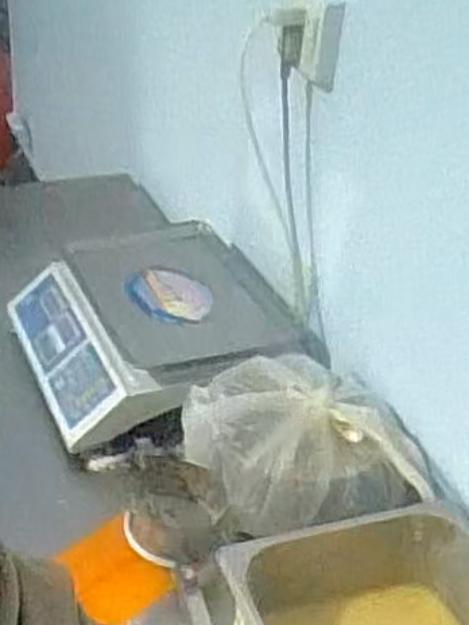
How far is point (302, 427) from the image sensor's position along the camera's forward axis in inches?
36.40

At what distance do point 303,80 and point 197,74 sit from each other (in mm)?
185

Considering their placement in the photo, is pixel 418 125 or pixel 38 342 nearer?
pixel 418 125

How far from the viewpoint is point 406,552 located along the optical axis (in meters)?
0.91

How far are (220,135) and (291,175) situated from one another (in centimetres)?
12.8

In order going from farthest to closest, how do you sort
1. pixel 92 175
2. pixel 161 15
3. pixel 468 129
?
pixel 92 175 → pixel 161 15 → pixel 468 129

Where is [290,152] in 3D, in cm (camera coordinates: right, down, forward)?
(7.4, -21.3, 122.1)

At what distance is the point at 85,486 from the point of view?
41.70 inches

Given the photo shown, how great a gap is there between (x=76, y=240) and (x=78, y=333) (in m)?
0.21

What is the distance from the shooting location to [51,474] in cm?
106.5

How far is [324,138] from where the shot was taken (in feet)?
3.88

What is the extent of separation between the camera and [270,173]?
4.183ft

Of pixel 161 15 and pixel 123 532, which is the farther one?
pixel 161 15

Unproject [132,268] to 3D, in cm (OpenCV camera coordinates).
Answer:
(-15.6, -6.6, 134.9)

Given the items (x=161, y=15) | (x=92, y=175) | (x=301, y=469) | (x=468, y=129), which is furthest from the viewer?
(x=92, y=175)

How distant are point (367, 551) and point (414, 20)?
1.864ft

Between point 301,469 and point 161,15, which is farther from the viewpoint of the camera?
point 161,15

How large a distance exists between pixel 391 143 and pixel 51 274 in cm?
54.8

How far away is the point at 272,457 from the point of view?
92.8 centimetres

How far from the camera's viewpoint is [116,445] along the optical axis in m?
1.10

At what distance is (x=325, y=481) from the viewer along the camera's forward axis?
0.93m

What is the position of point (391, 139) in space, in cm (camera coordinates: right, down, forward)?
(18.9, -20.8, 110.6)

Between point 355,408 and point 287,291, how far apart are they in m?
0.36
